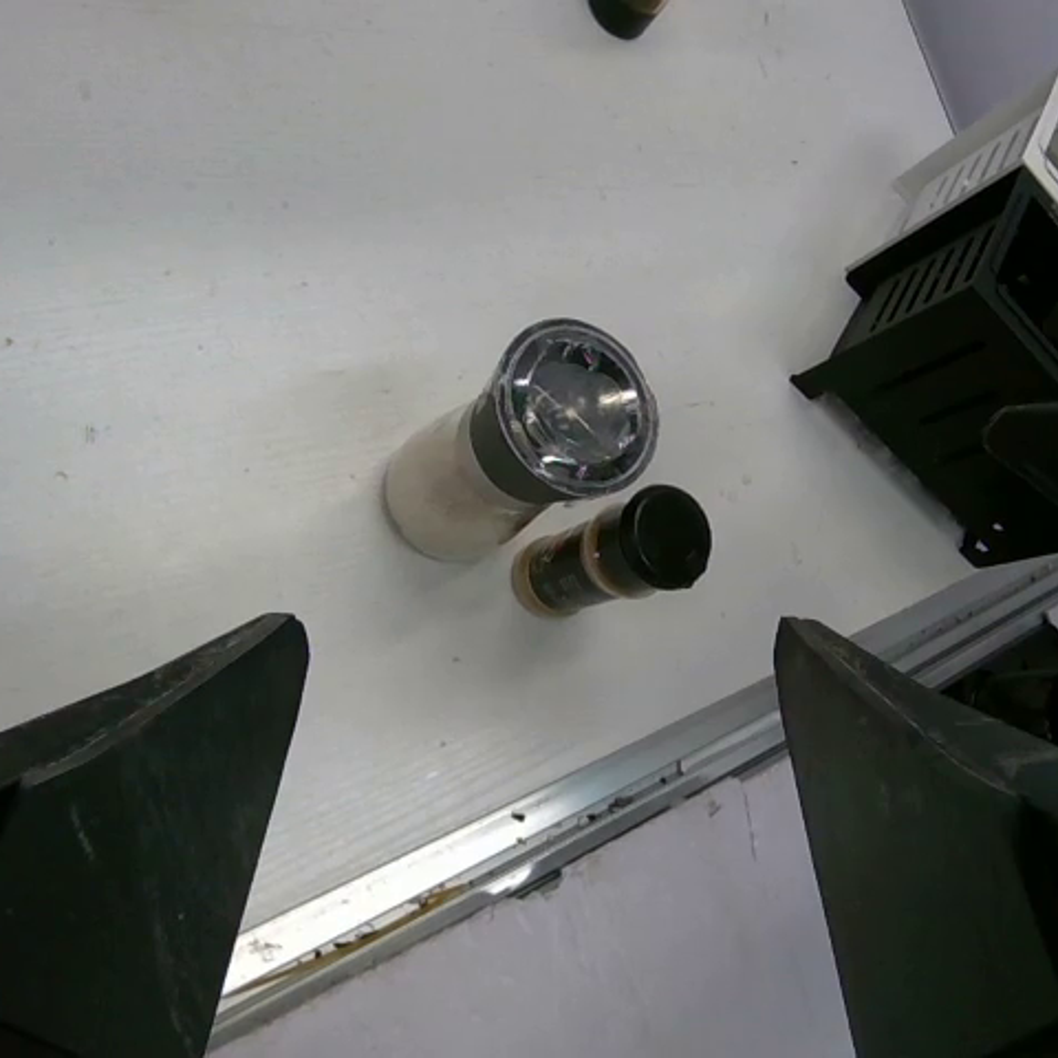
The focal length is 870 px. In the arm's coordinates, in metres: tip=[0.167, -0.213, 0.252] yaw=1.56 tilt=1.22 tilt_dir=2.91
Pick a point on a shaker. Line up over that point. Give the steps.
Shaker: at (538, 430)
Spot straight below the gripper: (257, 719)
Error right in the picture ≈ 0.054 m
Error up in the picture ≈ 0.087 m
Picture right, in the arm's axes = (cos(yaw), sin(yaw)) = (cos(1.56), sin(1.56)) = (0.011, 1.000)
Picture up, in the arm's axes = (-sin(yaw), cos(yaw)) = (-1.000, 0.011)
Move = error right × picture right + error up × picture up = 0.054 × (0.011, 1.000) + 0.087 × (-1.000, 0.011) = (-0.086, 0.055) m
New position = tip + move = (0.167, -0.213) + (-0.086, 0.055) = (0.081, -0.158) m
Distance to move = √((-0.086)² + 0.055²) = 0.102 m
Already lined up (within 0.02 m)? 0.102 ≥ 0.02, so no
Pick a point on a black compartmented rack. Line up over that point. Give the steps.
Black compartmented rack: at (959, 373)
Spot straight below the gripper: (257, 719)
Error right in the picture ≈ 0.322 m
Error up in the picture ≈ 0.187 m
Picture right, in the arm's axes = (cos(yaw), sin(yaw)) = (cos(1.56), sin(1.56)) = (0.011, 1.000)
Picture up, in the arm's axes = (-sin(yaw), cos(yaw)) = (-1.000, 0.011)
Move = error right × picture right + error up × picture up = 0.322 × (0.011, 1.000) + 0.187 × (-1.000, 0.011) = (-0.183, 0.324) m
New position = tip + move = (0.167, -0.213) + (-0.183, 0.324) = (-0.016, 0.111) m
Distance to move = √((-0.183)² + 0.324²) = 0.372 m
Already lined up (within 0.02 m)? 0.372 ≥ 0.02, so no
